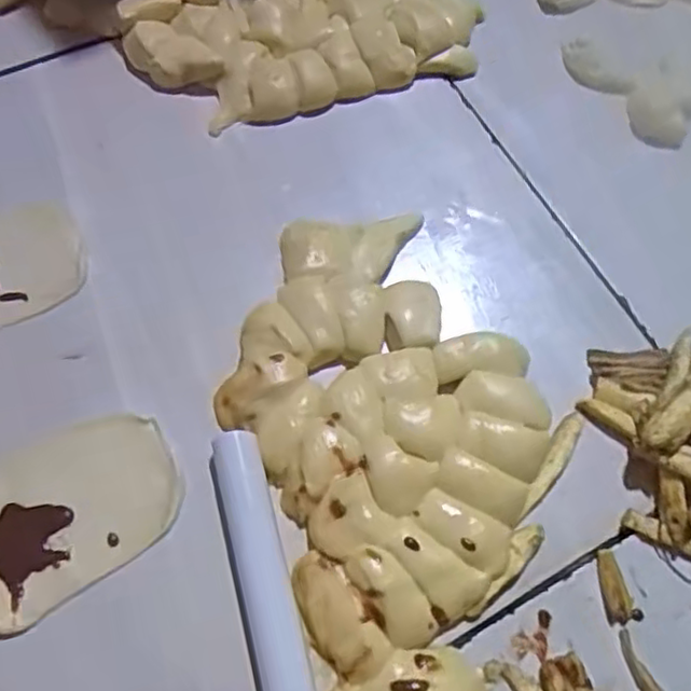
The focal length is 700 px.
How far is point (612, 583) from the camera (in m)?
0.383
